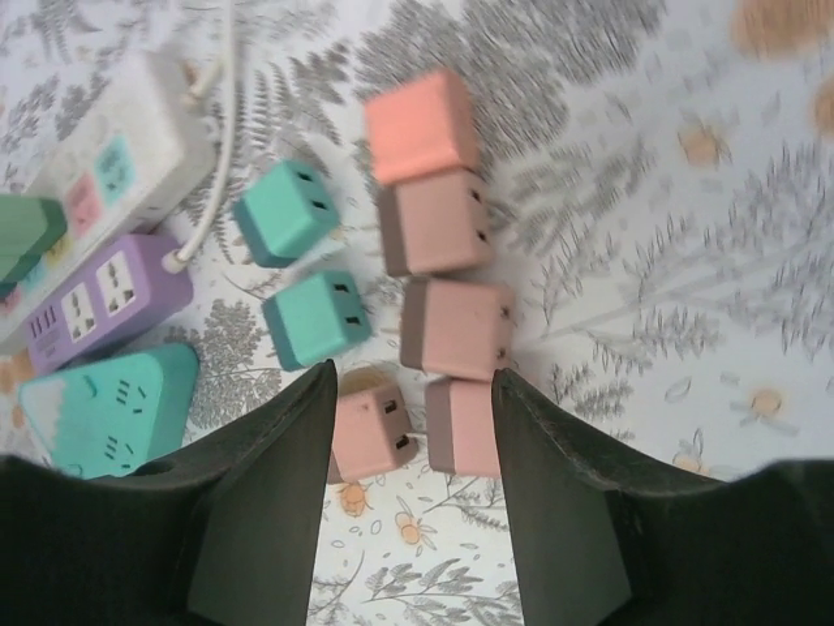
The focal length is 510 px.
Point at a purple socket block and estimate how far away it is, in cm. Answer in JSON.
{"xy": [120, 294], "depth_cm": 32.4}
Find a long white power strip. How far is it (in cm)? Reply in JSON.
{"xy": [140, 149], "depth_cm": 30.5}
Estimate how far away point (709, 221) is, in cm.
19.3
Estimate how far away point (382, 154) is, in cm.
22.8
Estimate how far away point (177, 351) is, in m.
0.325
